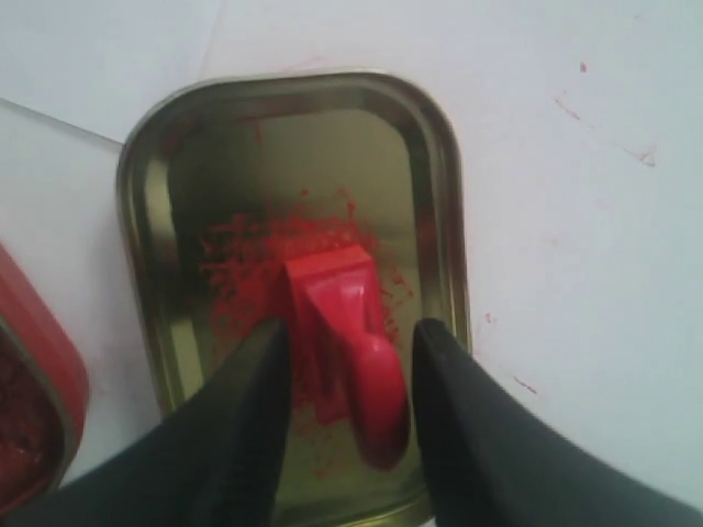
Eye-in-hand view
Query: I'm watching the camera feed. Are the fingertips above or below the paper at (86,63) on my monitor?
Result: Below
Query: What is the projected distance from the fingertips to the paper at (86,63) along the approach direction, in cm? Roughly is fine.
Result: 4 centimeters
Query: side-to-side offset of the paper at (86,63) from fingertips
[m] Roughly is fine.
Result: Left by 0.06 meters
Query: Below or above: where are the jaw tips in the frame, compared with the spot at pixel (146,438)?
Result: Above
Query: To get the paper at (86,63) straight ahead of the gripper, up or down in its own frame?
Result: Up
